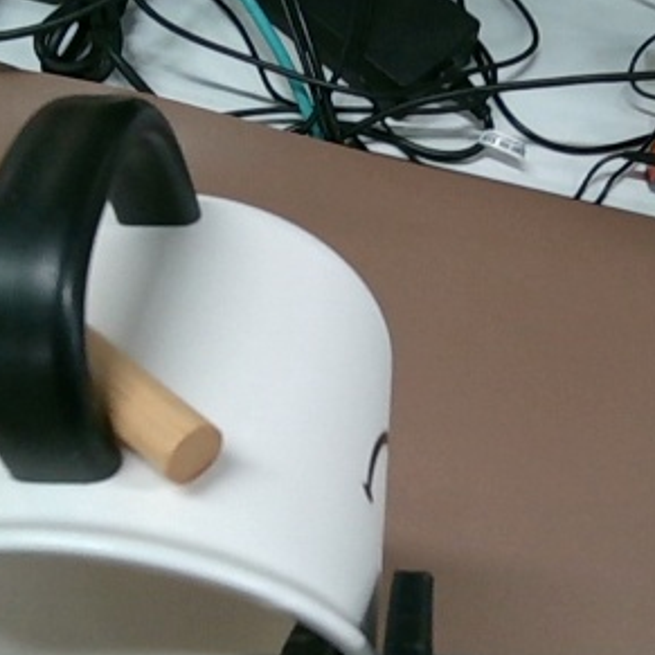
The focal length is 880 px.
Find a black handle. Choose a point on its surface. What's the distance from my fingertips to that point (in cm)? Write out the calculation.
Where the fingertips would meet: at (368, 654), depth: about 16.4 cm
Black handle: at (88, 151), depth: about 12.6 cm
Forward = object depth - fingertip depth = 12.6 - 16.4 = -3.8 cm
Right of the fingertips: about -3.8 cm
Down from the fingertips: about -8.7 cm
Straight-line distance = sqrt(forward^2 + right^2 + down^2) = sqrt((-3.8)^2 + (-3.8)^2 + (-8.7)^2) = 10.2 cm
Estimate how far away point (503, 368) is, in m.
0.505
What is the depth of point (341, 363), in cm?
16.7
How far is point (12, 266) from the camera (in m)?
0.114
